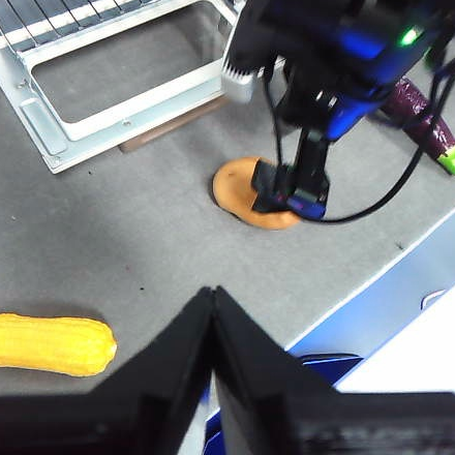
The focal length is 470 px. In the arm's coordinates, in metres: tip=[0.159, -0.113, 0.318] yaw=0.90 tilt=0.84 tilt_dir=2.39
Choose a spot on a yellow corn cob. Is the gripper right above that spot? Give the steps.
Yellow corn cob: pixel (33, 344)
Where the gripper would land: (180, 413)
Error right in the image ≈ -0.120 m
Error up in the image ≈ 0.048 m
Image right, in the arm's axes = (cos(yaw), sin(yaw)) = (cos(0.90), sin(0.90)) = (0.622, 0.783)
Image up, in the arm's axes = (-sin(yaw), cos(yaw)) = (-0.783, 0.622)
Move = error right · image right + error up · image up = -0.120 · (0.622, 0.783) + 0.048 · (-0.783, 0.622) = (-0.112, -0.064) m
New position = tip + move = (0.159, -0.113) + (-0.112, -0.064) = (0.047, -0.177) m
Length of the move = √((-0.112)² + (-0.064)²) = 0.129 m
Lined up (within 0.02 m)? 0.129 ≥ 0.02, so no
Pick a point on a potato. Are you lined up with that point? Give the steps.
Potato: pixel (244, 189)
Where the gripper would land: (180, 413)
Error right in the image ≈ 0.058 m
Error up in the image ≈ 0.200 m
Image right, in the arm's axes = (cos(yaw), sin(yaw)) = (cos(0.90), sin(0.90)) = (0.622, 0.783)
Image up, in the arm's axes = (-sin(yaw), cos(yaw)) = (-0.783, 0.622)
Move = error right · image right + error up · image up = 0.058 · (0.622, 0.783) + 0.200 · (-0.783, 0.622) = (-0.121, 0.170) m
New position = tip + move = (0.159, -0.113) + (-0.121, 0.170) = (0.038, 0.057) m
Length of the move = √((-0.121)² + 0.170²) = 0.209 m
Lined up (within 0.02 m)? 0.209 ≥ 0.02, so no
